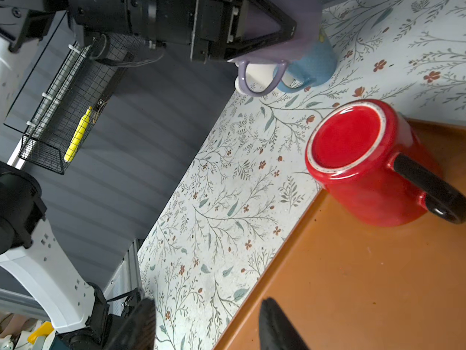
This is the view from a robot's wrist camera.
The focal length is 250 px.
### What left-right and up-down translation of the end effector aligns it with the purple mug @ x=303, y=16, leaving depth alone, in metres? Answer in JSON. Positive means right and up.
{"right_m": 0.099, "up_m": 0.102}

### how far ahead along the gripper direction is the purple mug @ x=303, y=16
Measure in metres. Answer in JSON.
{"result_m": 0.225}

